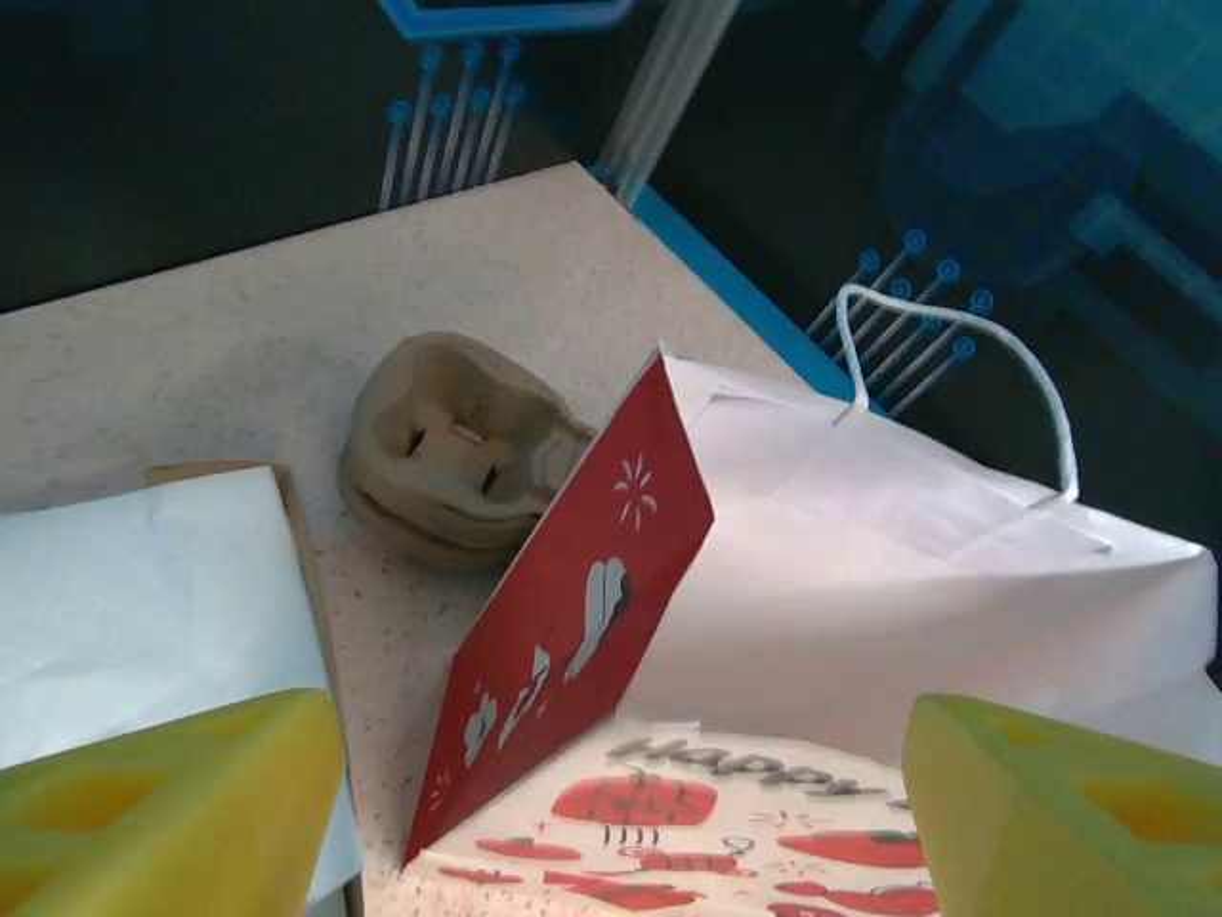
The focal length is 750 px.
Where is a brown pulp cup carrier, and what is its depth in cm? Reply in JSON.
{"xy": [464, 444], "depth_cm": 41.6}
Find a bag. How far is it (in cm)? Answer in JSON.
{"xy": [760, 558], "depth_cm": 27.6}
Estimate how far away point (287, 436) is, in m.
0.438
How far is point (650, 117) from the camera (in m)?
0.705
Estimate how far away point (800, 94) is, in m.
0.630
